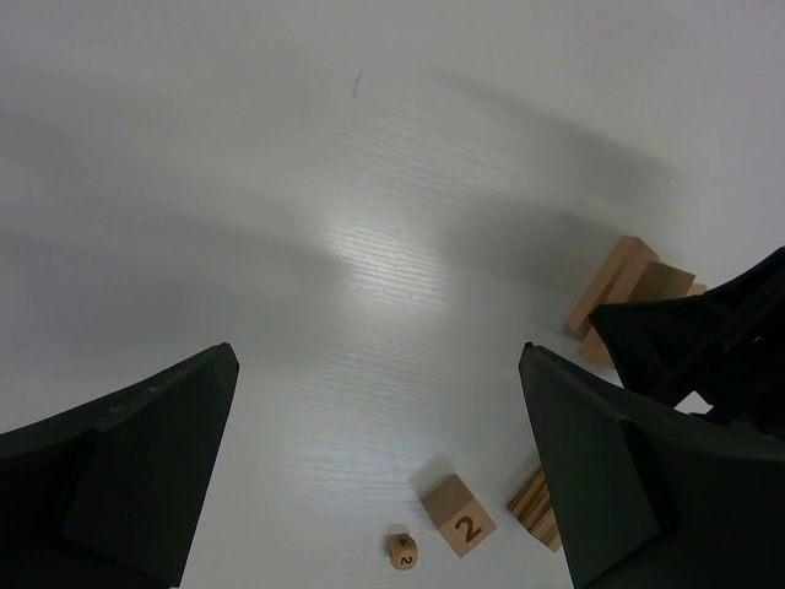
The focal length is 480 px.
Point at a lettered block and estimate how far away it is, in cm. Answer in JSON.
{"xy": [464, 524], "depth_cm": 29.4}
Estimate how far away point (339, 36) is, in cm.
25.7
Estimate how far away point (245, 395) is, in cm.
27.2
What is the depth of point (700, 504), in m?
0.06
